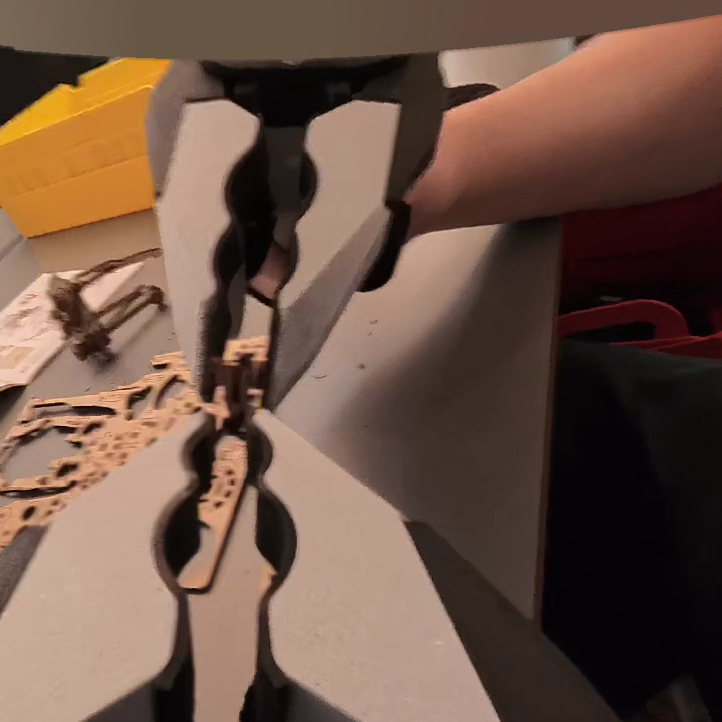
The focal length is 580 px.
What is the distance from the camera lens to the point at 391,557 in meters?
0.087

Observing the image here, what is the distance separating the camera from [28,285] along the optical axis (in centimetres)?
53.6

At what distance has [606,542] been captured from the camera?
350 millimetres

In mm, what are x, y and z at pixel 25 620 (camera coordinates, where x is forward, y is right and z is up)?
(65, -45, -35)

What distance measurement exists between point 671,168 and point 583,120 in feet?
0.175

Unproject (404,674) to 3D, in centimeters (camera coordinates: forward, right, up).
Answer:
(6.8, 0.5, -3.9)

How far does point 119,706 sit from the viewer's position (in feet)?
0.186

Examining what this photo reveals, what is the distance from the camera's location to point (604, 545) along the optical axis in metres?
0.350

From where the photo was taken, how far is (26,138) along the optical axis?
1.832ft

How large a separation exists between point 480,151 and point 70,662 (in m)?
0.291

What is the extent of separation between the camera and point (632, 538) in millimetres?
346

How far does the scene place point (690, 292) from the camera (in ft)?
3.932

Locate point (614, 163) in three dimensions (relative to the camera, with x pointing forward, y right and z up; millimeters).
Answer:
(330, 112, 87)

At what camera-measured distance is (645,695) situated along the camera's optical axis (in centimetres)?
30.6
